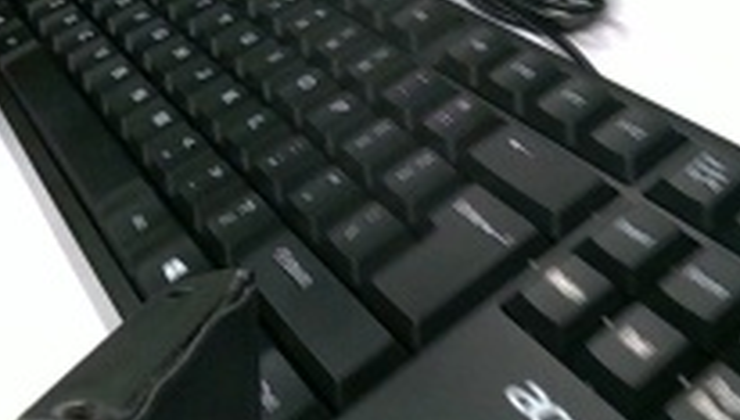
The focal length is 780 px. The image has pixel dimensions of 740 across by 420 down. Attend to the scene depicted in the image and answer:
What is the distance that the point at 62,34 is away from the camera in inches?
11.73

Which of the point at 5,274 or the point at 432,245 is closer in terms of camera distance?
the point at 432,245

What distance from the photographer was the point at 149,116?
0.24 meters

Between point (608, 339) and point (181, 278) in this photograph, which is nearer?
point (608, 339)

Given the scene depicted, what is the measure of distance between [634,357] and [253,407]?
7.5 centimetres

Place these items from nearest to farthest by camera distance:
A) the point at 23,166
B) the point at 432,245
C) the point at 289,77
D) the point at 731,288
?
the point at 731,288
the point at 432,245
the point at 289,77
the point at 23,166

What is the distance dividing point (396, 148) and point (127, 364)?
0.13 meters

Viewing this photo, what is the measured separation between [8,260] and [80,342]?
5.1cm

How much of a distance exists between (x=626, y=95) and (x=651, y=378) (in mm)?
80

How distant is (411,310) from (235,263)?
0.169 feet

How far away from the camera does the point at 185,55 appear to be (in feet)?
0.85

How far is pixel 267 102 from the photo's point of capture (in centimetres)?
23.5

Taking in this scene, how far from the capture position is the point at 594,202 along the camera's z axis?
0.16 m

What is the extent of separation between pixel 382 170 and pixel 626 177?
0.06 meters

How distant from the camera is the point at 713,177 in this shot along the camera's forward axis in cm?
15.6

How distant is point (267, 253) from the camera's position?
0.18 meters

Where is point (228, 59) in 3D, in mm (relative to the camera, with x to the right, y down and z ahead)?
(-43, -46, 252)

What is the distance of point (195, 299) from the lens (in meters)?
0.09

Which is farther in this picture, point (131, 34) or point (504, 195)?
point (131, 34)

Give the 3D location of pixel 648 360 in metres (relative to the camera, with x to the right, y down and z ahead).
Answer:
(0.050, 0.027, 0.133)

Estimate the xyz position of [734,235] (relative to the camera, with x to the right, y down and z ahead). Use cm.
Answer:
(7.2, 0.5, 14.7)

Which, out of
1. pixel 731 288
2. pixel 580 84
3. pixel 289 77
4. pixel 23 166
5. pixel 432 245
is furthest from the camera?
pixel 23 166

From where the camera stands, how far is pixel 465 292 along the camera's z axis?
0.517 feet
